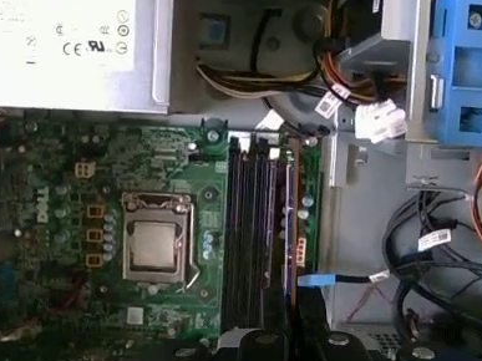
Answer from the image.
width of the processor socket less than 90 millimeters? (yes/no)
yes

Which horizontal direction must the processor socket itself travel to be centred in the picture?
right

